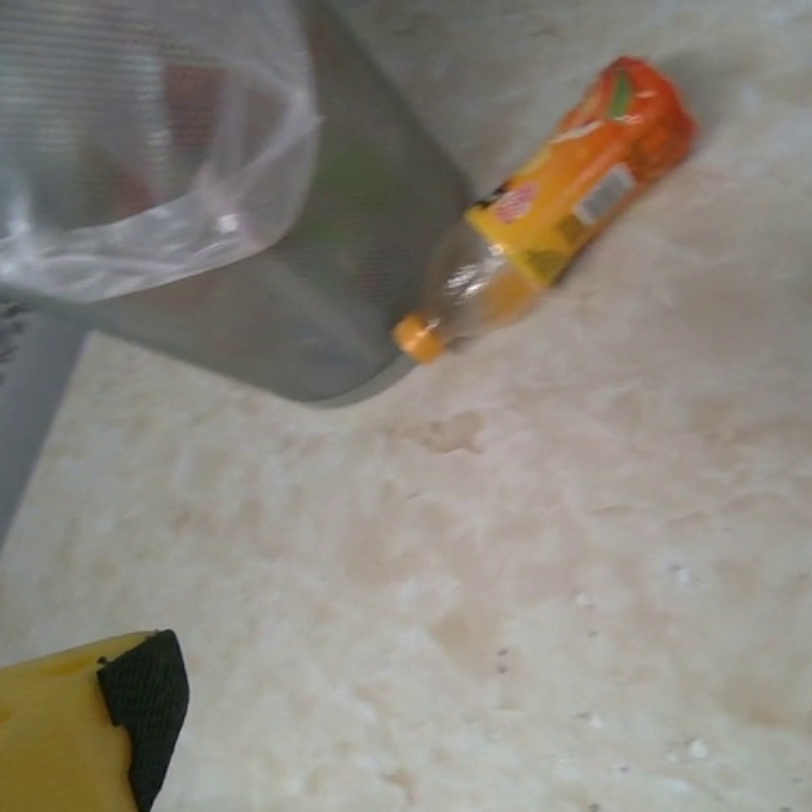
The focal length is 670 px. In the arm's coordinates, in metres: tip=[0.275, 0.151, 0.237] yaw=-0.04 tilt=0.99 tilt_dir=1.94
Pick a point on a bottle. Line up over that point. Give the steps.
Bottle: at (628, 131)
Spot straight below the gripper: (784, 692)
Error right in the image ≈ -0.022 m
Error up in the image ≈ 0.269 m
Image right, in the arm's axes = (cos(yaw), sin(yaw)) = (cos(-0.04), sin(-0.04)) = (0.999, -0.040)
Image up, in the arm's axes = (-sin(yaw), cos(yaw)) = (0.040, 0.999)
Move = error right × image right + error up × image up = -0.022 × (0.999, -0.040) + 0.269 × (0.040, 0.999) = (-0.011, 0.270) m
Goal = tip + move = (0.275, 0.151) + (-0.011, 0.270) = (0.264, 0.421) m
Distance to move = √((-0.011)² + 0.270²) = 0.270 m
Lined up before moving (within 0.02 m)? 0.270 ≥ 0.02, so no
